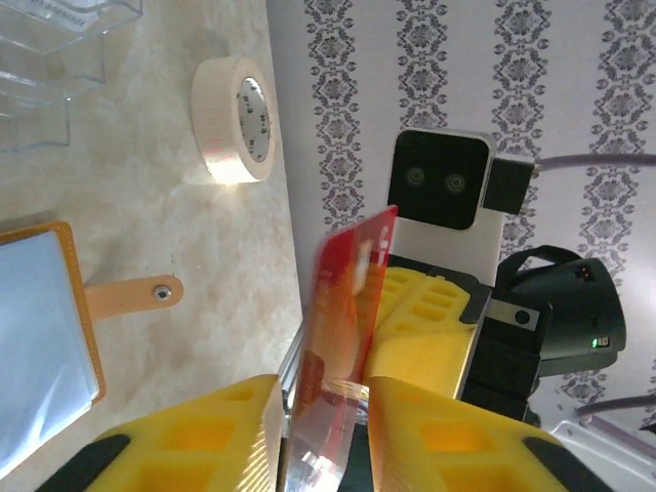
If I'm looking through this camera, how far away is the spot at x=581, y=393?
approximately 27.8 in

Quick one: the spot at x=281, y=317 nearer the lens than the spot at x=116, y=335? Reply YES or NO.
NO

Depth-wise, the spot at x=423, y=361 or the spot at x=545, y=59: which comes first?
the spot at x=423, y=361

Give me the depth of the spot at x=301, y=77.
approximately 24.5 in

